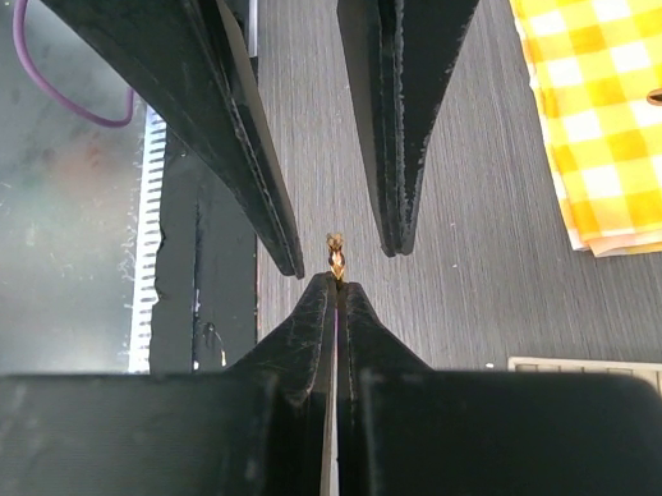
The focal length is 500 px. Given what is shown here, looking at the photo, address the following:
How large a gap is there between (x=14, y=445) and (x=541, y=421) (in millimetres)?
34

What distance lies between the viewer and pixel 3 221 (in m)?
0.558

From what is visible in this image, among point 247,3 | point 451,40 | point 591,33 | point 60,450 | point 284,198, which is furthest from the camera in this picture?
point 247,3

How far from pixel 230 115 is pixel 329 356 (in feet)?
0.153

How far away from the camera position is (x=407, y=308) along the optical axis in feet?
1.320

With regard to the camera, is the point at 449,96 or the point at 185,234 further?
the point at 185,234

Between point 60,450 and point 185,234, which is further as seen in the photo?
point 185,234

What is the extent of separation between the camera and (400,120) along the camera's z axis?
0.320 ft

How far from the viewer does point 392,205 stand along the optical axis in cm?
11.7

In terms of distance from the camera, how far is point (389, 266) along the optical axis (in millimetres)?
415

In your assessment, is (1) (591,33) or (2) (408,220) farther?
(1) (591,33)

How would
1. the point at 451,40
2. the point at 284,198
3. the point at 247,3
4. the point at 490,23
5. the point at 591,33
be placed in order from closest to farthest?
the point at 451,40, the point at 284,198, the point at 591,33, the point at 490,23, the point at 247,3

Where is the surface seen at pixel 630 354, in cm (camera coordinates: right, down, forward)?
(21.1, 7.5, 34.6)

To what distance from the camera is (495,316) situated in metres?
0.381

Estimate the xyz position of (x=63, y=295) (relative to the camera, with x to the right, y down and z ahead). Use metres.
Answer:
(-0.268, 0.048, 0.509)

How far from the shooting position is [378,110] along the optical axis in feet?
0.316

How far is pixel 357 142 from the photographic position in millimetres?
451

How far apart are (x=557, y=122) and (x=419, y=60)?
35.4cm

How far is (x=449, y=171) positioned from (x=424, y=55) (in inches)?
13.52

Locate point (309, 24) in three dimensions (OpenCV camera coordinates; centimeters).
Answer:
(-2.1, -22.6, 49.8)

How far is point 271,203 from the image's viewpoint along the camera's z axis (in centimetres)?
11.0

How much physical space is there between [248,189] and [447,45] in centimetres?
4.8

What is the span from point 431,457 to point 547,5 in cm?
48.2
